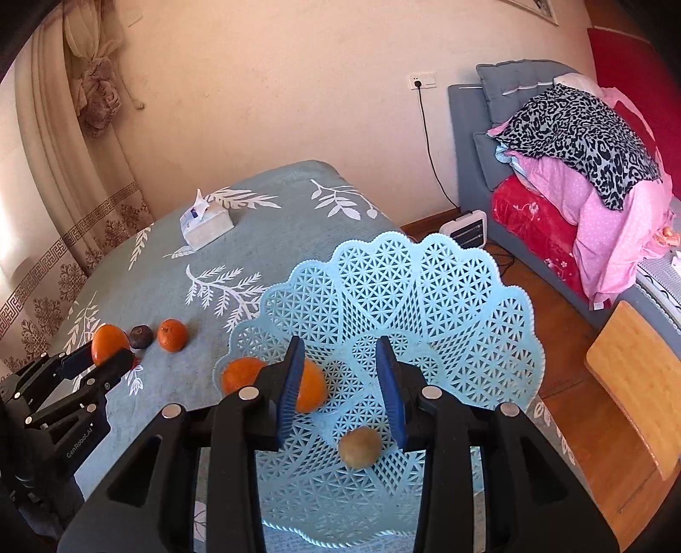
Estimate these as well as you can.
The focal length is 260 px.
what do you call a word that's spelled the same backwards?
a palindrome
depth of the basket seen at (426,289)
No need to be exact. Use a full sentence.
The basket seen at (426,289) is at a depth of 198 mm.
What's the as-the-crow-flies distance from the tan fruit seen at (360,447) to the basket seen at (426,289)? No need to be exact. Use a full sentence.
As the crow flies, the tan fruit seen at (360,447) to the basket seen at (426,289) is 126 mm.
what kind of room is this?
a bedroom
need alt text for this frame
Robot grippers reach over a light blue lacy basket holding fruit, with a bed in the background.
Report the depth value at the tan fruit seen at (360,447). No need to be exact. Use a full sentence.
The tan fruit seen at (360,447) lies at roughly 129 mm from the camera.
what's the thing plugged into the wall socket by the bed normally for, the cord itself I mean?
carrying mains power
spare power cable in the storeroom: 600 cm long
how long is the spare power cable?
The spare power cable is 600 cm long.
